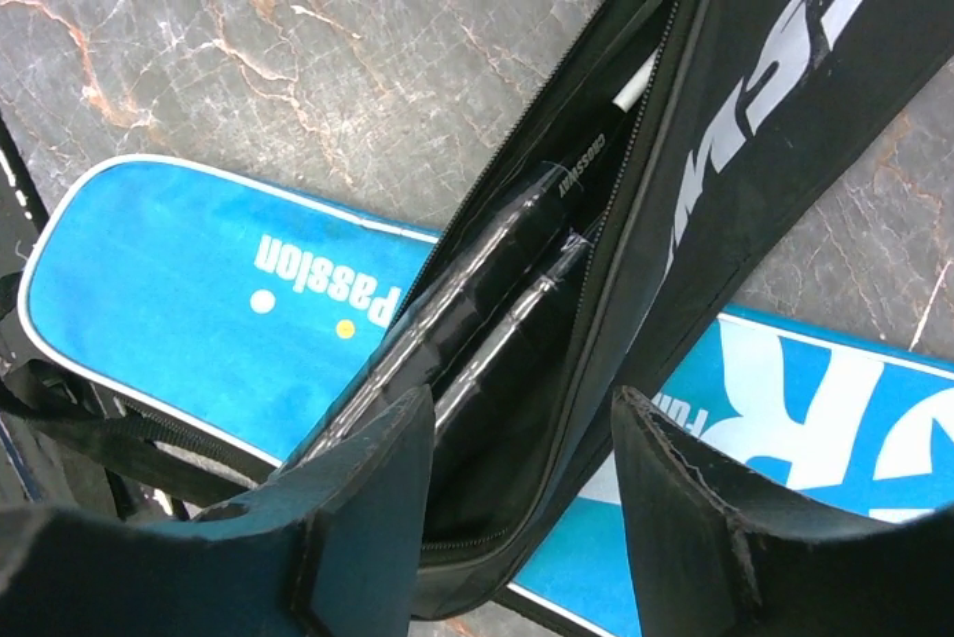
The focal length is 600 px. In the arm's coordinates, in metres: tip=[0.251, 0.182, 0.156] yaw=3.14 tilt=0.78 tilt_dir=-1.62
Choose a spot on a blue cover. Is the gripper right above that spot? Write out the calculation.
Blue cover: pixel (173, 301)
Going straight down, the gripper lands at: (516, 355)
Offset right in the picture: about -0.149 m
Offset up in the picture: about 0.019 m
Picture right, in the arm's axes = (cos(yaw), sin(yaw)) = (cos(3.14), sin(3.14)) = (-1.000, 0.002)
Picture up, in the arm's axes = (-sin(yaw), cos(yaw)) = (-0.002, -1.000)
Move = offset right * picture right + offset up * picture up = -0.149 * (-1.000, 0.002) + 0.019 * (-0.002, -1.000) = (0.149, -0.019) m
Target = tip + move = (0.251, 0.182) + (0.149, -0.019) = (0.400, 0.163) m
Length of the move = sqrt(0.149^2 + (-0.019)^2) = 0.150 m
Lined up (within 0.02 m)? 0.150 >= 0.02, so no
